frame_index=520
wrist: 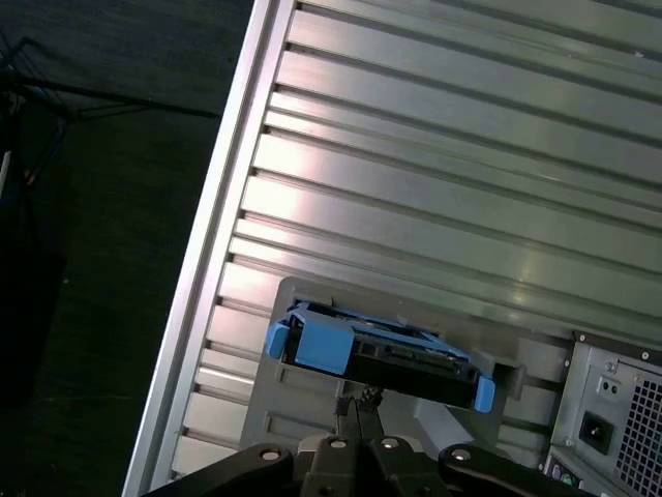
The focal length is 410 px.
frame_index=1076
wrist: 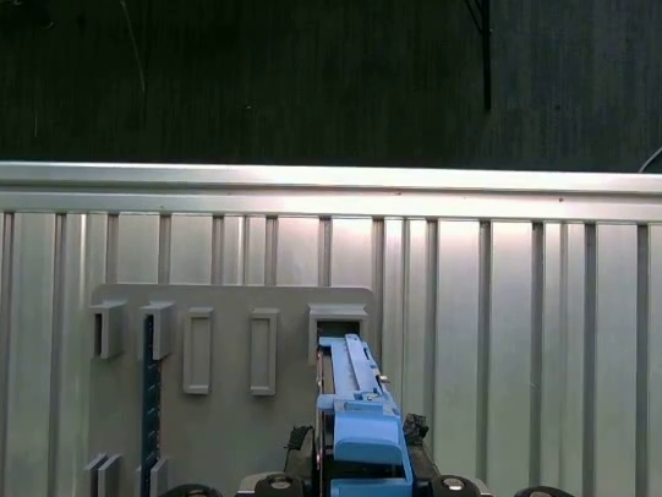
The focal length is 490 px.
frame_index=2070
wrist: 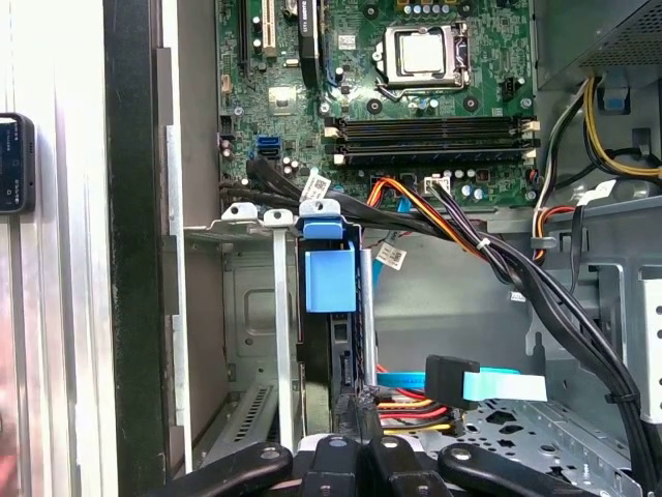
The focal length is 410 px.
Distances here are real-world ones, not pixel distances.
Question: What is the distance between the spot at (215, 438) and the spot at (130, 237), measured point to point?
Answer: around 13.4 centimeters

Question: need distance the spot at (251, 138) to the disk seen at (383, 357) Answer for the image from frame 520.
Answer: around 24.3 centimeters

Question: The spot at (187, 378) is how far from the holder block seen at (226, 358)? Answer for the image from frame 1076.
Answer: around 3.0 centimeters

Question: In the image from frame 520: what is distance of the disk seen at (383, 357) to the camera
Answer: around 21.0 centimeters

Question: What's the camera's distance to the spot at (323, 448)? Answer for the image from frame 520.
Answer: around 10.8 centimeters

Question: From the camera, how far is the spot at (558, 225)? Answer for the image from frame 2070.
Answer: around 28.3 centimeters

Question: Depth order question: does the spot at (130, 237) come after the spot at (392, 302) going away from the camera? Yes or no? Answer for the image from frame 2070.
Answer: no

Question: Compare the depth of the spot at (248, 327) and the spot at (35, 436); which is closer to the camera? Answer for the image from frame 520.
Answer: the spot at (248, 327)

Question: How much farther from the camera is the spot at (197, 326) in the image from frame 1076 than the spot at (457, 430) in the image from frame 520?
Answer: 8.3 centimeters

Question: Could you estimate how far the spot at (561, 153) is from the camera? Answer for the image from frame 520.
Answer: around 37.1 centimeters

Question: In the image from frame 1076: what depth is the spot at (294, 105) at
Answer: around 113.0 centimeters

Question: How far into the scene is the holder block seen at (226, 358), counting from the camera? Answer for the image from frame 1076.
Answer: around 34.6 centimeters

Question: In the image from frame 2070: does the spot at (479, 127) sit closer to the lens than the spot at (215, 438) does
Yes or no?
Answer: no

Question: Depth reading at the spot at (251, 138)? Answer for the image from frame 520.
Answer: around 36.7 centimeters

